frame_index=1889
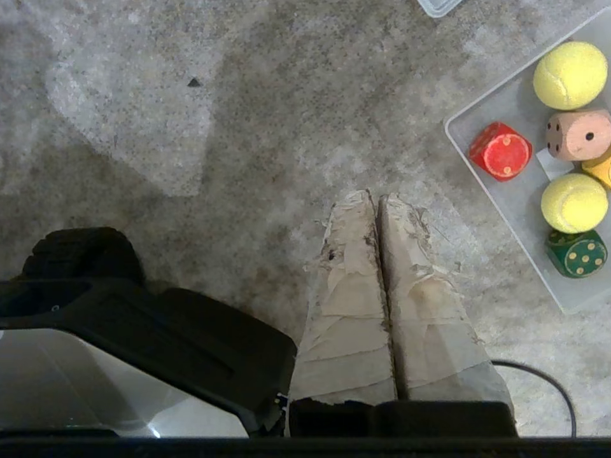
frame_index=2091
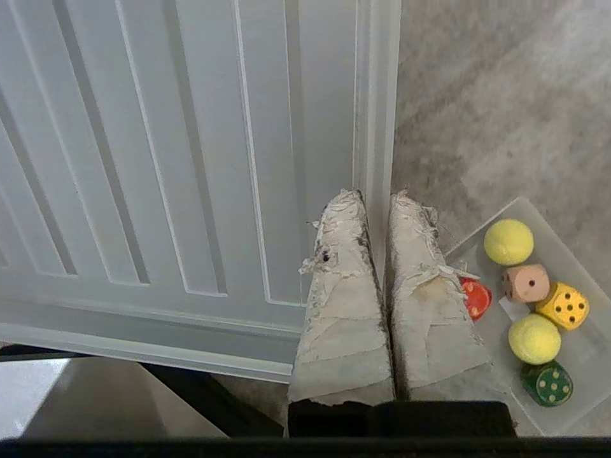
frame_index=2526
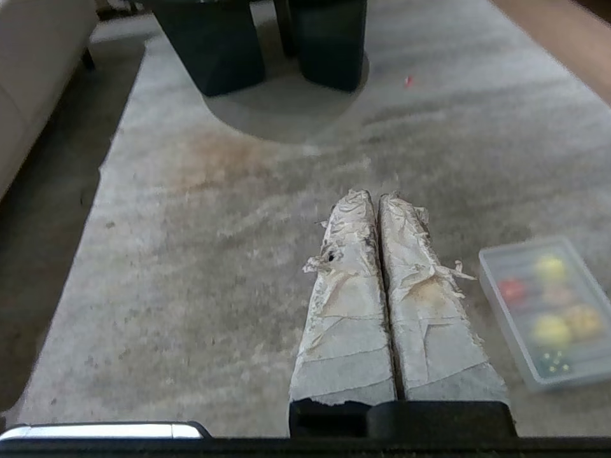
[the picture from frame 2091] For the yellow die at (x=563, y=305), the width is 5.3 cm.
